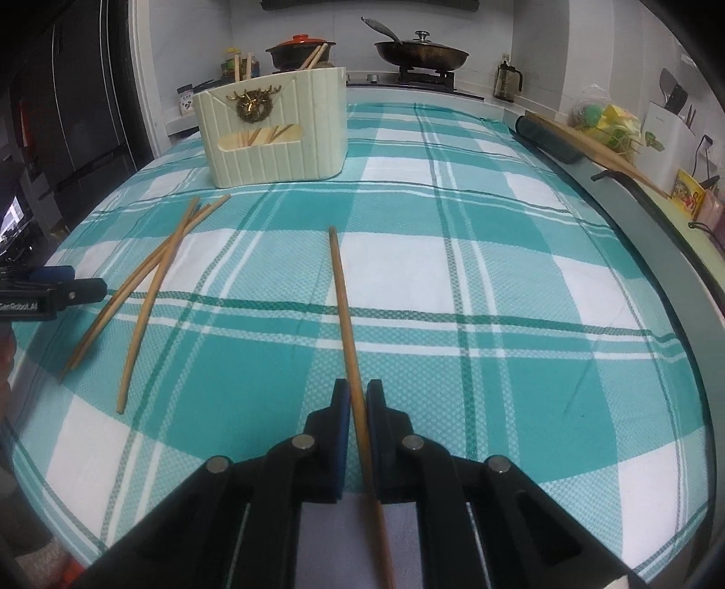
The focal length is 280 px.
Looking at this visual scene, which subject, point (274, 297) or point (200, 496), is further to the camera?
point (274, 297)

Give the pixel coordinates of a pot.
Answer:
[298, 49]

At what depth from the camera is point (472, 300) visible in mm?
162

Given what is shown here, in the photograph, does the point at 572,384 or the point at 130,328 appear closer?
the point at 572,384

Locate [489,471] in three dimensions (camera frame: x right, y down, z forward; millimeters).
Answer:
(36, 43, 60)

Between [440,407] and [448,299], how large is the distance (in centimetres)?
6.9

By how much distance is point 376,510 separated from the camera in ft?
0.30

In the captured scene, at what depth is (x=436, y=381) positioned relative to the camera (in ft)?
0.43

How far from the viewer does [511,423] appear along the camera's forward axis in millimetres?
112

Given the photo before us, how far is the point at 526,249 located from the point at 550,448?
0.523 ft

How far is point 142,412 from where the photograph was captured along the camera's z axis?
0.11 metres

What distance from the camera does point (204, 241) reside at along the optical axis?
0.681ft

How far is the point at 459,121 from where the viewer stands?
1.679 ft

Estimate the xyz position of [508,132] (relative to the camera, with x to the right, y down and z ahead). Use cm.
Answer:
(37.1, -44.6, 50.3)

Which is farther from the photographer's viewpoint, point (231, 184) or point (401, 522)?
point (231, 184)

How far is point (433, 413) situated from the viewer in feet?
0.39

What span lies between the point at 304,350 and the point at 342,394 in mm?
44

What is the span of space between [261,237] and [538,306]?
21.0 centimetres

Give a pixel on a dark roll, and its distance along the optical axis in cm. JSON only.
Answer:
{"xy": [548, 140], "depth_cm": 34.5}
